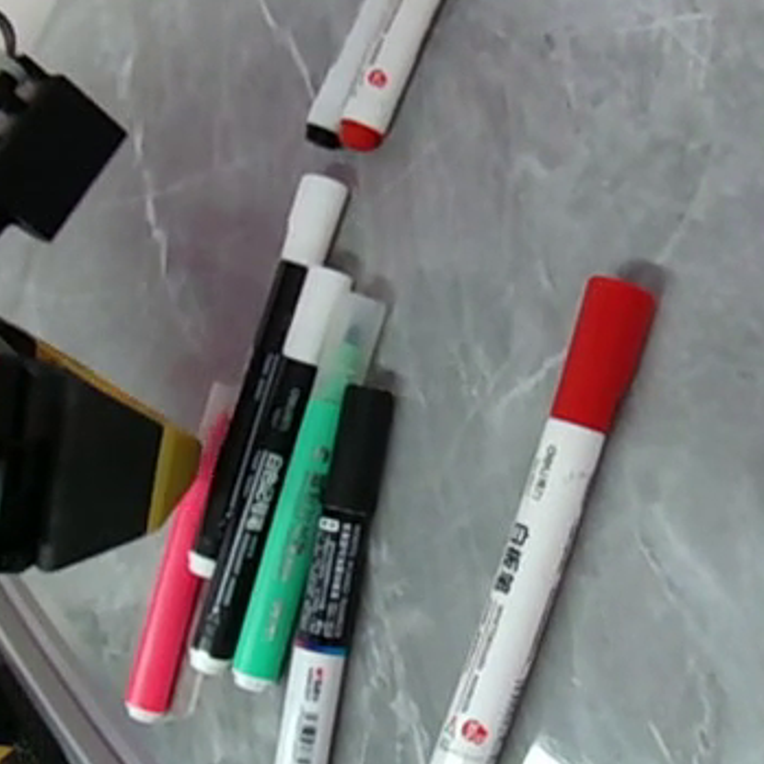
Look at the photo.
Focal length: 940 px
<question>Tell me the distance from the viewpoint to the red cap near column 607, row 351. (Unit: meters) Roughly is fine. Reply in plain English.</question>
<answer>From the lens, the red cap near column 607, row 351 is about 0.23 m away.</answer>
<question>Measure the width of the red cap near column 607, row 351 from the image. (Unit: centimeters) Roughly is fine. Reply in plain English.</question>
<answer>The red cap near column 607, row 351 measures 2 cm across.</answer>
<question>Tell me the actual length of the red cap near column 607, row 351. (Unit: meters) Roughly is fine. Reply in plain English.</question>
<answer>The actual length of the red cap near column 607, row 351 is close to 0.04 m.</answer>
